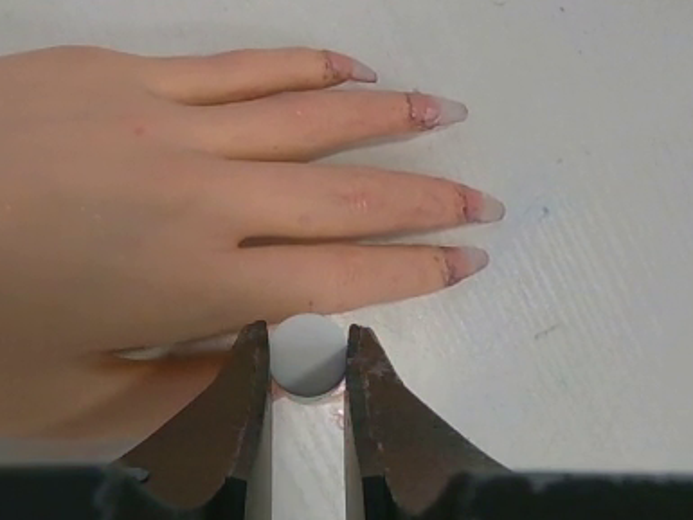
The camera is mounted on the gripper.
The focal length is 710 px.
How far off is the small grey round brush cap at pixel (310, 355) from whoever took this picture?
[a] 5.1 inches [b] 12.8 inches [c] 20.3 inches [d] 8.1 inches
a
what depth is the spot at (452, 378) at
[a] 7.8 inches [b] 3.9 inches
a
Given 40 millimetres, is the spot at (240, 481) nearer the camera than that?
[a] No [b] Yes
a
